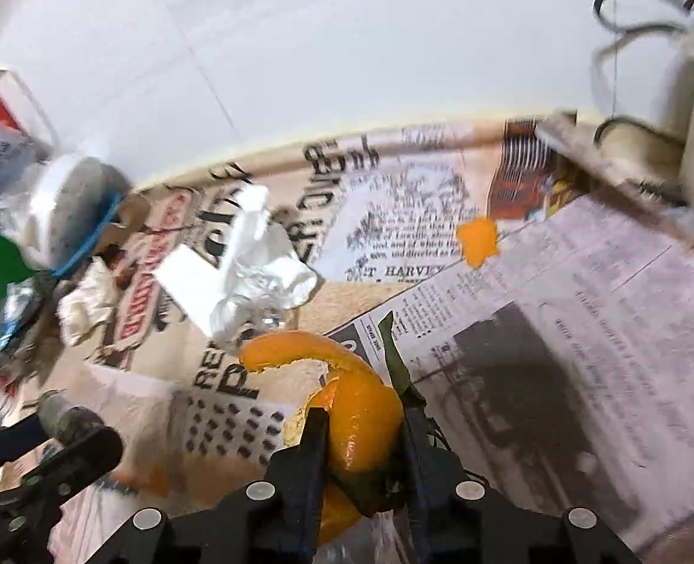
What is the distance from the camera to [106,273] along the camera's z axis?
37.3 cm

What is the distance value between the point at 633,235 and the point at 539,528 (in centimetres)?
28.3

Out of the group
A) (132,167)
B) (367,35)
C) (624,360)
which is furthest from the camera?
(132,167)

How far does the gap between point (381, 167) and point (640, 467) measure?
0.35 m

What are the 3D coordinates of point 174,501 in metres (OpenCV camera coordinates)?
(-0.129, 0.155, 0.213)

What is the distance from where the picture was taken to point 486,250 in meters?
0.27

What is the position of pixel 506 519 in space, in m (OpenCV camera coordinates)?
(0.032, 0.046, 0.057)

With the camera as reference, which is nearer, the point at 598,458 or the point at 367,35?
the point at 598,458

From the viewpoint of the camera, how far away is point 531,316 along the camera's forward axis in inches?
8.87

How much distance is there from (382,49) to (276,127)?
155mm

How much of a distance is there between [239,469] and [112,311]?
0.28m

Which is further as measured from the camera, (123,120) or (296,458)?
(123,120)

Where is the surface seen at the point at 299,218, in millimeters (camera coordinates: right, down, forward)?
(-47, -65, 368)

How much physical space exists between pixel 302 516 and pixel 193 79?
443mm

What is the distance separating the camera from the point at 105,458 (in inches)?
4.46

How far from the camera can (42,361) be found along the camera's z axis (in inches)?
15.03

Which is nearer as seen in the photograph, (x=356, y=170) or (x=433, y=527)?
(x=433, y=527)

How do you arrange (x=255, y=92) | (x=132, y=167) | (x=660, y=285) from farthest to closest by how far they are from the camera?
(x=132, y=167)
(x=255, y=92)
(x=660, y=285)

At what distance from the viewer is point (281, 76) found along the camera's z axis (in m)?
0.34

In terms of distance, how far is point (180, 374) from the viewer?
28.7 cm

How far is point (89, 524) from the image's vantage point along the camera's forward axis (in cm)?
21.5

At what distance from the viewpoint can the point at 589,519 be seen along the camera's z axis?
0.05m

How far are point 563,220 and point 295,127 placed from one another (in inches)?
11.64
